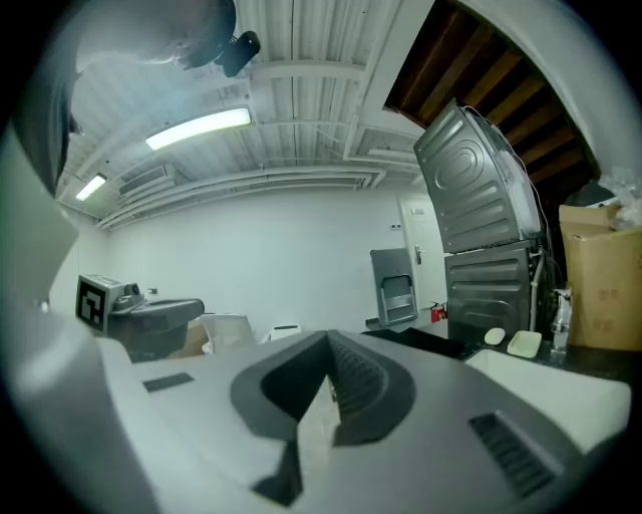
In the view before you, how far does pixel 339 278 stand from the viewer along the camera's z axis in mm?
2200

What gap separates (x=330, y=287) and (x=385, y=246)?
1.105 m

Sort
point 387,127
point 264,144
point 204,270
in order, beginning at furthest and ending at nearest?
point 204,270, point 264,144, point 387,127

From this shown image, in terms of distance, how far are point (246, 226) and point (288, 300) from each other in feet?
4.255

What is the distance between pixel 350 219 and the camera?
7.718 ft

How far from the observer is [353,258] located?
89.19 inches

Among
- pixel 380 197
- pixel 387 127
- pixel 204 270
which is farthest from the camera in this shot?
pixel 380 197

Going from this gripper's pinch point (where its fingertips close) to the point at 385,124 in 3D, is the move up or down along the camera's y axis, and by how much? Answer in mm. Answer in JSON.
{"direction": "up", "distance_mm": 1524}

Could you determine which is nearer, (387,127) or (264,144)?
(387,127)

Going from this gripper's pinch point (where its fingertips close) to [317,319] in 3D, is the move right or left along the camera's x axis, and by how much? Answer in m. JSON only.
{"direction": "left", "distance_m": 0.112}

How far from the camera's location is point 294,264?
215.6 cm

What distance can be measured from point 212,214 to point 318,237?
1.824m

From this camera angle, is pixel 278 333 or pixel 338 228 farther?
pixel 338 228

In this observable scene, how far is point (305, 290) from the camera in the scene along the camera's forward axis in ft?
6.961

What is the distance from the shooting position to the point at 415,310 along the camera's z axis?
203.7cm

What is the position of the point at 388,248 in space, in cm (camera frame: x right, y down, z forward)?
(102.4, -9.8, 235.6)

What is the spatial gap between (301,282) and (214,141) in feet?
7.408

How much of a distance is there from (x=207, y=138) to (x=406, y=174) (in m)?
3.194

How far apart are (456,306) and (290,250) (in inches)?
78.65

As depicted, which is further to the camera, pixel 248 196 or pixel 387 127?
pixel 248 196

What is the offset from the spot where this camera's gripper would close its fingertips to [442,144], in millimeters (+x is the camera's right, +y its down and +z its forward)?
(723, -729, 555)

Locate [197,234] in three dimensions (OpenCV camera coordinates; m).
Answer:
(-2.125, -0.332, 2.050)

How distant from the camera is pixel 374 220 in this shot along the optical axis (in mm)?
2400

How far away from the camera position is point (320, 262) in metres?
2.201

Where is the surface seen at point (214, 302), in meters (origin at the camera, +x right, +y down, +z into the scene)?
(-1.704, 0.737, 1.950)

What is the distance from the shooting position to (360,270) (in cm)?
225.2

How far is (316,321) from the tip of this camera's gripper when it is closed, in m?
2.181
